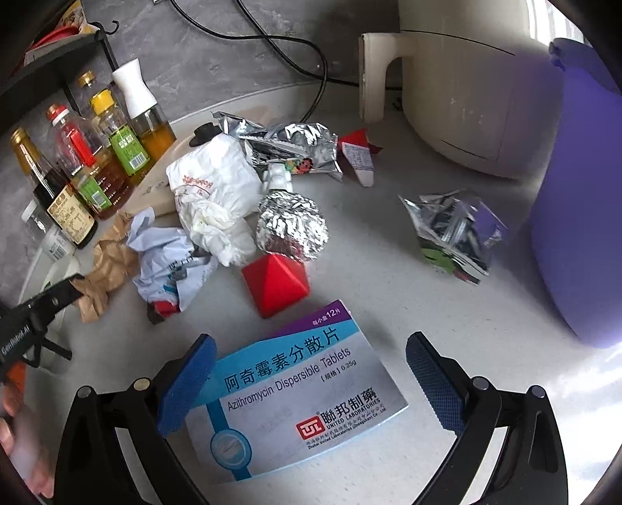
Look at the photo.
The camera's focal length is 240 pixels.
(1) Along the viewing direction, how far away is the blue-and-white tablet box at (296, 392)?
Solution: 9.5 cm
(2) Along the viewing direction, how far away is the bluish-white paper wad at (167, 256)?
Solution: 12.9 cm
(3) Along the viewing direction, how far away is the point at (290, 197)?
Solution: 15.3 cm
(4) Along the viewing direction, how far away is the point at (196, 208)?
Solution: 14.1 cm
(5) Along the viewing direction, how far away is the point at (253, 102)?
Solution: 31.2 cm
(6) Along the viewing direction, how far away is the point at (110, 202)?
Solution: 26.4 cm
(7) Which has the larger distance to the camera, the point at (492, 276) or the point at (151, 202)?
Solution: The point at (151, 202)
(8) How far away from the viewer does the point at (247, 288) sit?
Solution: 15.9 cm
